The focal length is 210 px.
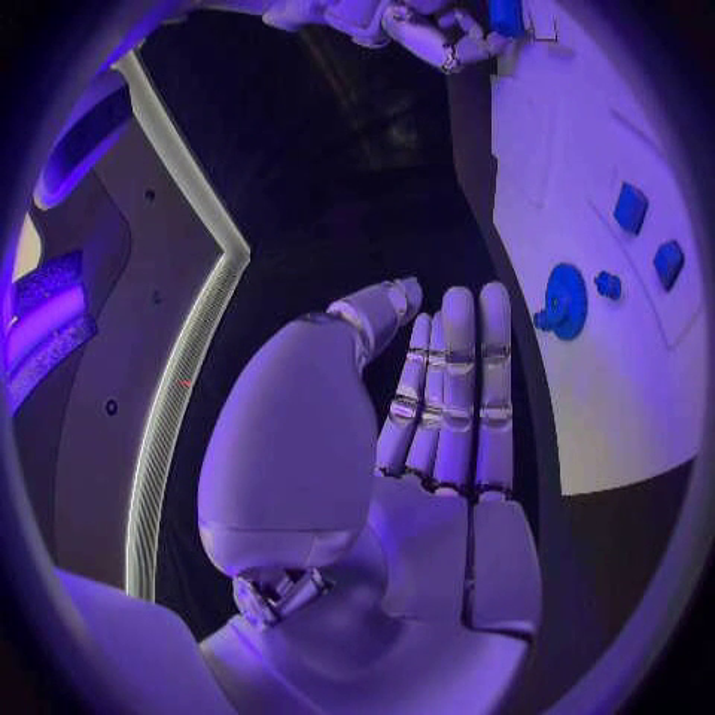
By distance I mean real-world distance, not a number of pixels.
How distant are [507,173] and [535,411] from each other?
29.3cm

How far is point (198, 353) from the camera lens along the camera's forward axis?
3.803ft

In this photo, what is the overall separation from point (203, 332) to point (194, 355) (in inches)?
5.59

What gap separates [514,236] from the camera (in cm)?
23.6

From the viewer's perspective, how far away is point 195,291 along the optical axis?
1.16 m

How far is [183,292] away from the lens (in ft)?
3.60

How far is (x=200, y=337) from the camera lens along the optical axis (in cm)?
116.7

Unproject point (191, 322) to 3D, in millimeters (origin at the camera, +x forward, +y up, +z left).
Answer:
(1119, 196, 1170)

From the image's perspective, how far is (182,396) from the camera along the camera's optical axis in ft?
3.47

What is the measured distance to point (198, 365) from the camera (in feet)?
3.80

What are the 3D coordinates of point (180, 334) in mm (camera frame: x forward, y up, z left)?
(1063, 126, 1217)

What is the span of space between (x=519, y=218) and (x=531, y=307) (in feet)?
0.34

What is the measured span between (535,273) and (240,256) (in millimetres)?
1760

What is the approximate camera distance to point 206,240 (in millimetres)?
1197

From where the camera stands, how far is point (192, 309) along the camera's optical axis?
1.13m

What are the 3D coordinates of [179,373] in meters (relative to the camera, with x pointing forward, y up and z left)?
(1.051, -0.084, 1.218)
